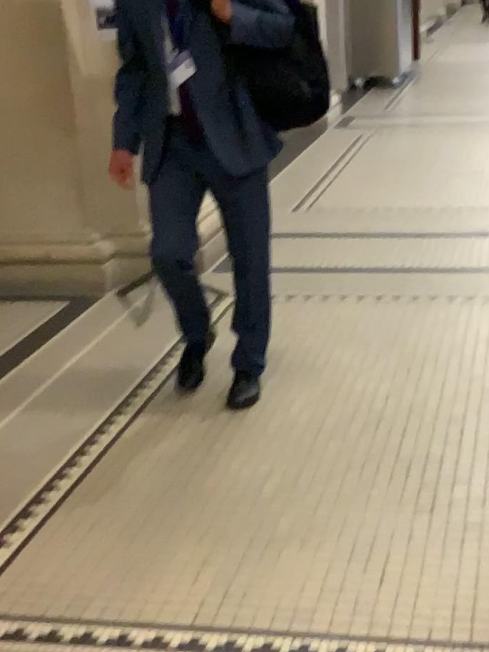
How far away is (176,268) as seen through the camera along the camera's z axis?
3.76 metres

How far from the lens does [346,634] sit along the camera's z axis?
2458 millimetres

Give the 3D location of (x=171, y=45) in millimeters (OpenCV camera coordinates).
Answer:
(-214, -834, 3439)

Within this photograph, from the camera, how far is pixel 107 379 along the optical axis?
4.05m

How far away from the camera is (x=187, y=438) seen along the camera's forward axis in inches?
139

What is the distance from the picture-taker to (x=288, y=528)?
9.60 feet

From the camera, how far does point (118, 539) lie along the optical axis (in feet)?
9.65

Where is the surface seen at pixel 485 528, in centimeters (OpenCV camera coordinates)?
(61, 52, 286)

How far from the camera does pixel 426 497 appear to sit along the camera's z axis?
120 inches

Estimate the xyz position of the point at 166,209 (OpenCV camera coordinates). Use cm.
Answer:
(-25, -37, 365)

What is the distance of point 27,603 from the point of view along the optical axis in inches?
105

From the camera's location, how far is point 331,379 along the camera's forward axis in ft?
12.8
